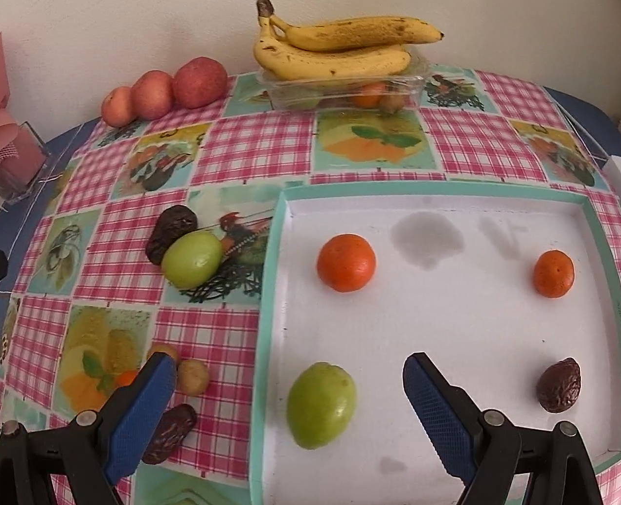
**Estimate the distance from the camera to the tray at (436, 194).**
around 22.0 cm

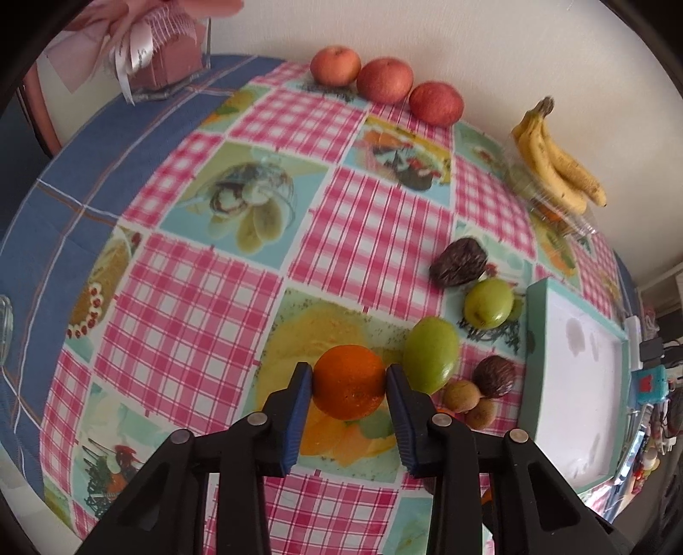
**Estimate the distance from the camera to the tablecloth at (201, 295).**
around 16.2 cm

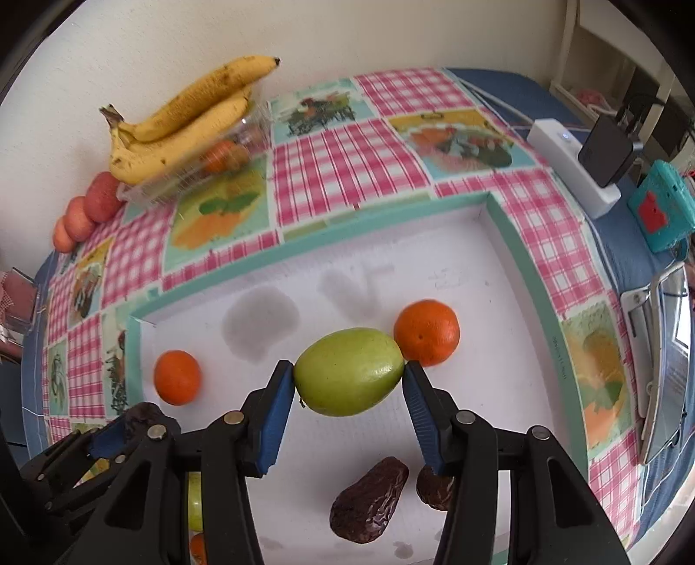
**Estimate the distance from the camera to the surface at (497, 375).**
around 13.8 cm

